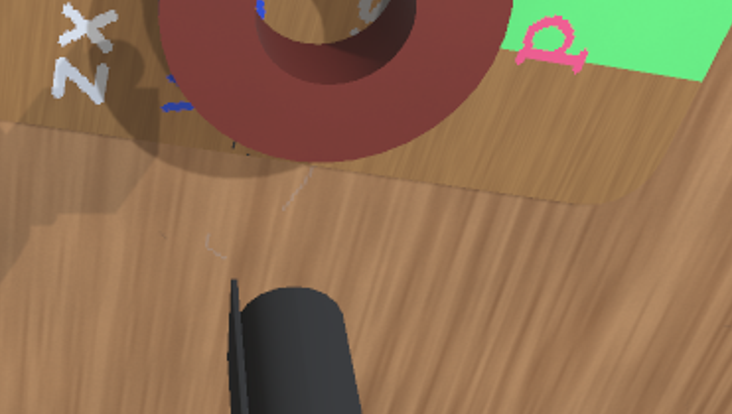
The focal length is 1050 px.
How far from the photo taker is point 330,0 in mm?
228

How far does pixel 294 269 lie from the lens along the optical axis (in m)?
0.270

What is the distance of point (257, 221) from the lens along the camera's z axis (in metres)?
0.260

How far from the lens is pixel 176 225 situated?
0.841 feet

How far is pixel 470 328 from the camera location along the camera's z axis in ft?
0.956

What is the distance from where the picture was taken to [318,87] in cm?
21.8
